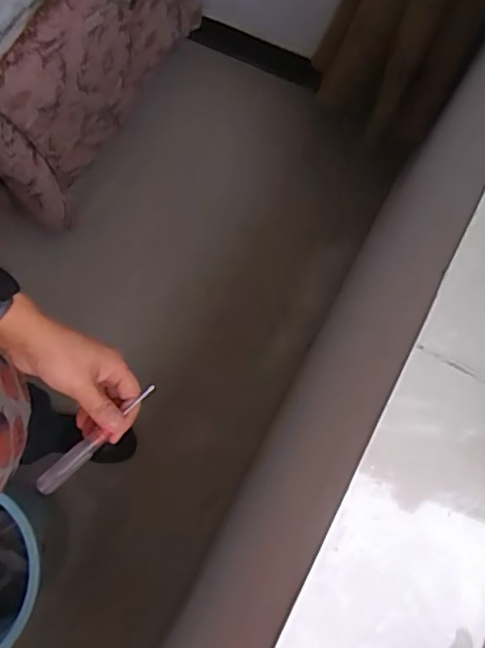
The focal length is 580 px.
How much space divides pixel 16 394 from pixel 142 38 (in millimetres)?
972

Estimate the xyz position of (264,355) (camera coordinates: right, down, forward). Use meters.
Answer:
(0.061, 0.082, 1.684)

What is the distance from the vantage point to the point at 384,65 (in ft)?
4.060

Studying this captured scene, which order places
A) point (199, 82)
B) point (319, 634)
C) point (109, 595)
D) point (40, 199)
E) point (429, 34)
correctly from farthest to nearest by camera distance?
point (199, 82) > point (109, 595) > point (40, 199) > point (429, 34) > point (319, 634)

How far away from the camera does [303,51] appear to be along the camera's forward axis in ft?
4.778

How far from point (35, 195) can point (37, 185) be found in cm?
2.6

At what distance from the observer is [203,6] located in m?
1.491

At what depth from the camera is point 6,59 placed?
2.946 ft

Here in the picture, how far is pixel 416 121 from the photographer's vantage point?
128.7 centimetres

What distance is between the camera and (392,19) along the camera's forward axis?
112.4cm

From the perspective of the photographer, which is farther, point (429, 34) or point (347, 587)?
point (429, 34)

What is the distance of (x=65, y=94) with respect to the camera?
1124 mm

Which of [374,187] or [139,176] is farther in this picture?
[139,176]

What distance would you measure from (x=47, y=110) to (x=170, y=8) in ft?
1.597

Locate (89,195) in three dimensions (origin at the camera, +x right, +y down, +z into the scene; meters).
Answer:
(-0.474, -0.403, 1.770)

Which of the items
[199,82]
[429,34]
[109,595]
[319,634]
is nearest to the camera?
[319,634]

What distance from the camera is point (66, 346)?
0.488 meters

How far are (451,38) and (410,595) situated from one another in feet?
3.406

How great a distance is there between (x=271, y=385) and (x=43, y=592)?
2.468 ft

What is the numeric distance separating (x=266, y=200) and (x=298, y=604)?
1.432 meters

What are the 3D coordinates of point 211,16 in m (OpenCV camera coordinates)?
(-0.083, -0.835, 1.505)

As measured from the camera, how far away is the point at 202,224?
5.687 ft

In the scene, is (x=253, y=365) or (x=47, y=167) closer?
(x=47, y=167)
